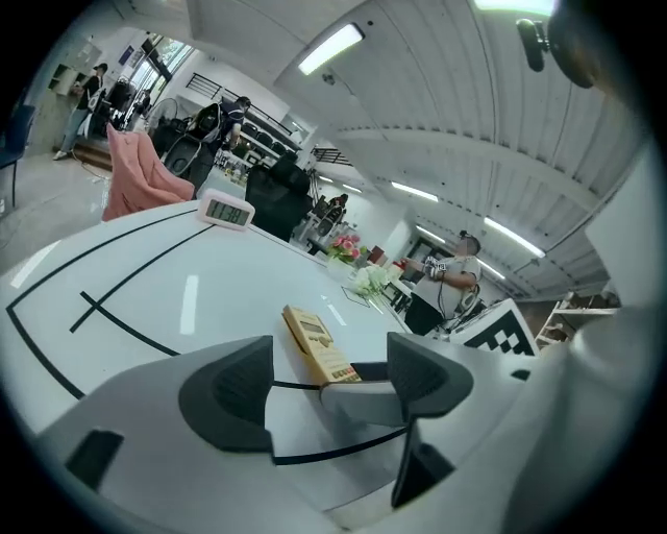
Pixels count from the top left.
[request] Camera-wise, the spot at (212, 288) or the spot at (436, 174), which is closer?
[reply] The spot at (212, 288).
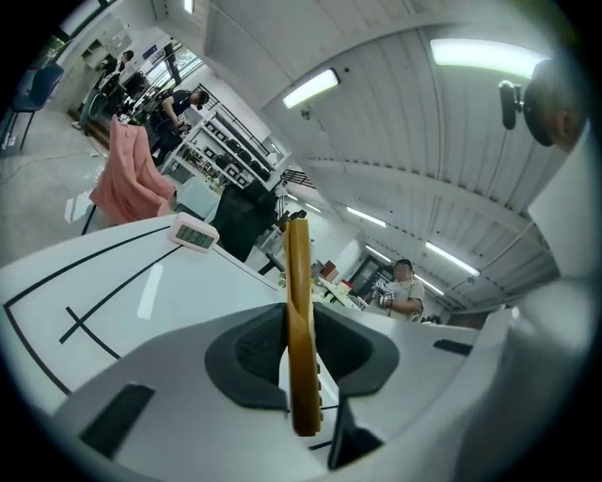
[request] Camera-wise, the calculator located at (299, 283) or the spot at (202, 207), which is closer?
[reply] The calculator located at (299, 283).
